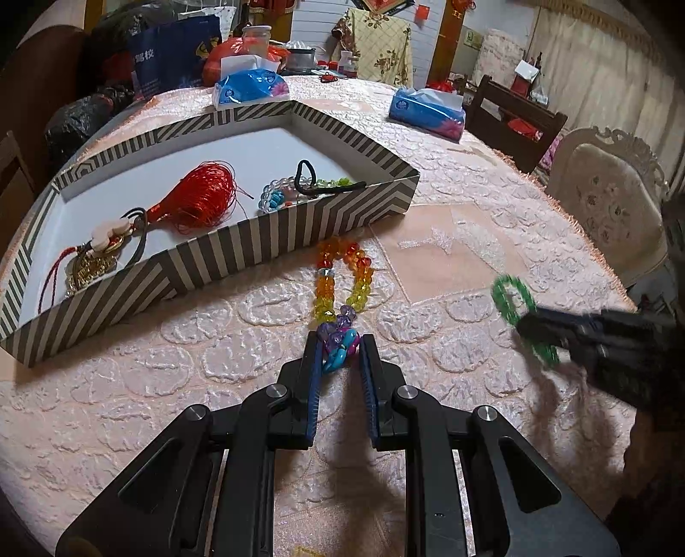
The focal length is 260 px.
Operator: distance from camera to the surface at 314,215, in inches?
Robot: ~5.9 inches
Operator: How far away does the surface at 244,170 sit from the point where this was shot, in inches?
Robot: ~8.7 inches
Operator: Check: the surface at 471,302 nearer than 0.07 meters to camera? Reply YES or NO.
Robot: NO
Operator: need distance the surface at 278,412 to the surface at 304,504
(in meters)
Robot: ~0.052 meters
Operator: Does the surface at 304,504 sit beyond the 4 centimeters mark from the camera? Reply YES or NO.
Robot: YES
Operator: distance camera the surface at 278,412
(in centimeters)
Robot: ~7.4 centimeters
